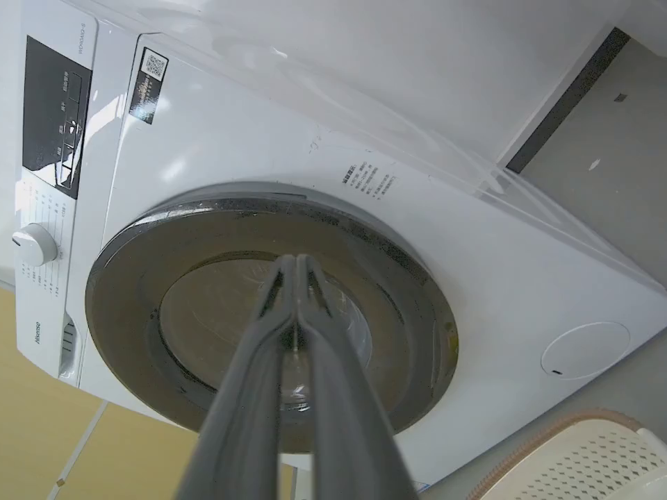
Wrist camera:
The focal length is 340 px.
Quick sanity check: the white knob at (x=34, y=245) more than 0.2 m out from the camera?
=> yes
Quick sanity check: the dark control panel at (x=55, y=114) more than 0.8 m out from the camera?
=> no
Quick sanity check: the spot at (x=37, y=423) more than 2 m out from the camera?
=> no
